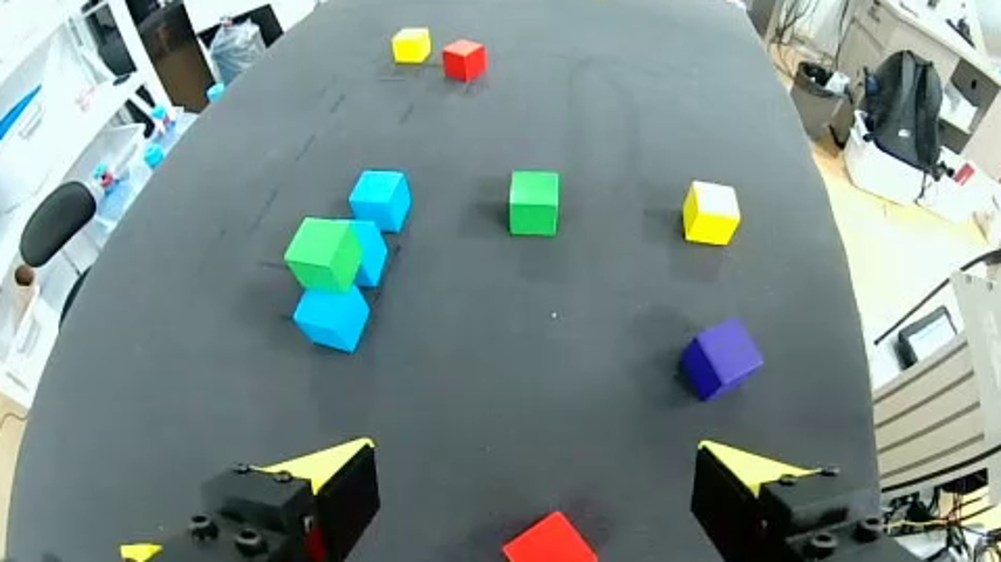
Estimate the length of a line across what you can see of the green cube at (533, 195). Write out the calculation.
Real size ≈ 4.1 cm
Edge pixels: (533, 172), (533, 235)
Size in the image = 235 - 172 = 63 px
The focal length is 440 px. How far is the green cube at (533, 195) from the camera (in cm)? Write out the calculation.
Distance from the camera = focal length · real size / size in the image = 440 · 4.1 / 63 = 28.6 cm
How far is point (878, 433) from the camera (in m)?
0.474
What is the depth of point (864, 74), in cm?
128.1
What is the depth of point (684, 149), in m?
0.344
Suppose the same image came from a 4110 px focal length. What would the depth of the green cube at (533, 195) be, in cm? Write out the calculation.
Distance from the camera = focal length · real size / size in the image = 4110 · 4.1 / 63 = 267.5 cm
